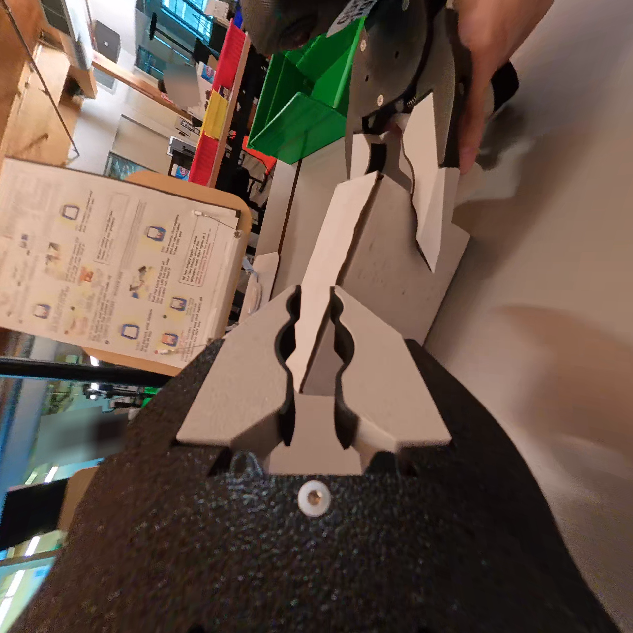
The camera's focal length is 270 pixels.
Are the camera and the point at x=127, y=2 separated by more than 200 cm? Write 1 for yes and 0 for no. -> 1
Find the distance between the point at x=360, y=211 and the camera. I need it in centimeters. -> It's 16.3 cm away.
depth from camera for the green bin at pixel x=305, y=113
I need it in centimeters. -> Its depth is about 39.4 cm.
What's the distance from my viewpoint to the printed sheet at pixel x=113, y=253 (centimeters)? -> Estimated at 46.0 cm.
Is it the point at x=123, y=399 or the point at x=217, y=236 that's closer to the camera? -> The point at x=217, y=236, it seems.
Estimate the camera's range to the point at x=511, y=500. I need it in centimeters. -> About 5.4 cm from the camera.
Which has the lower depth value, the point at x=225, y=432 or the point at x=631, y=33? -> The point at x=225, y=432 is nearer.
